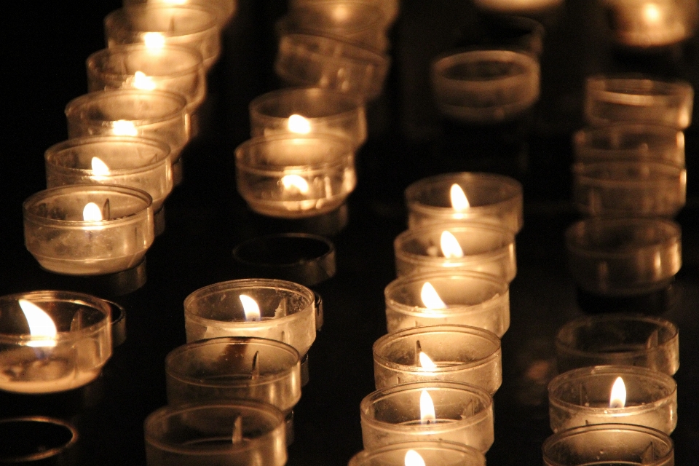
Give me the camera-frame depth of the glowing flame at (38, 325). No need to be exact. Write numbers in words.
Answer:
Five hundred fifty-six millimetres.
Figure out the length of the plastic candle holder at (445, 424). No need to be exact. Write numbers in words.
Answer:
Thirty-nine millimetres.
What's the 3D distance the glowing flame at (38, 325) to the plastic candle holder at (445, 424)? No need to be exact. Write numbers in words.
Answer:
One hundred twenty-three millimetres.
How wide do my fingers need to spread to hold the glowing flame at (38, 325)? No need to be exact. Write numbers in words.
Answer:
Seven millimetres.
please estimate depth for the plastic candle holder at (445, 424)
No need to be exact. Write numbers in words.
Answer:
Five hundred forty-eight millimetres.
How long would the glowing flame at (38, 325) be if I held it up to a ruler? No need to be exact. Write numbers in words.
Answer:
Fifteen millimetres.
